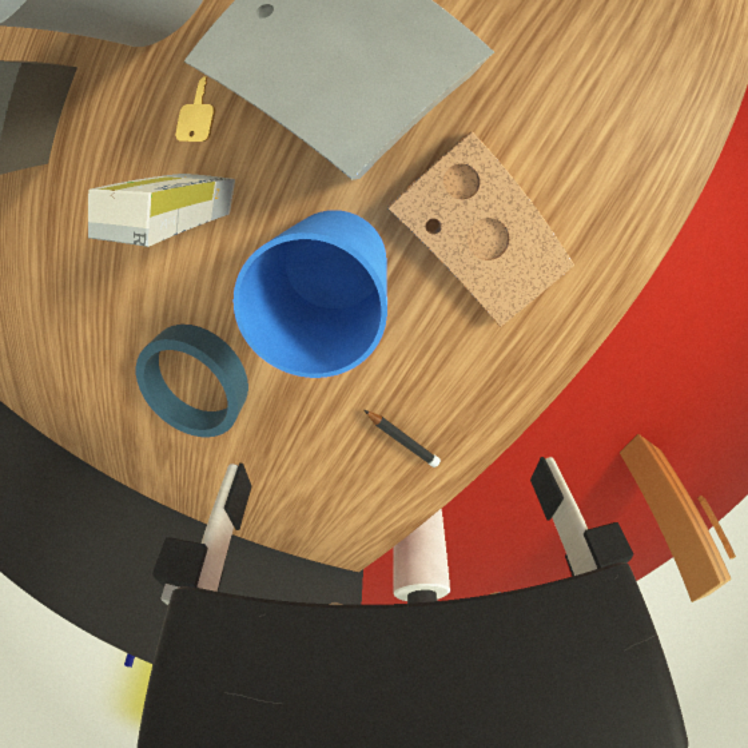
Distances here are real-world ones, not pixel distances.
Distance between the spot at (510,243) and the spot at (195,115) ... 8.1 inches
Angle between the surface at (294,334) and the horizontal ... 90 deg
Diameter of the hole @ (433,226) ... 0.4 inches
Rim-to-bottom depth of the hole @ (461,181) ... 0.2 inches
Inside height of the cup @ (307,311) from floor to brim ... 2.9 inches
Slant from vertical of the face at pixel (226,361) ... 1 deg
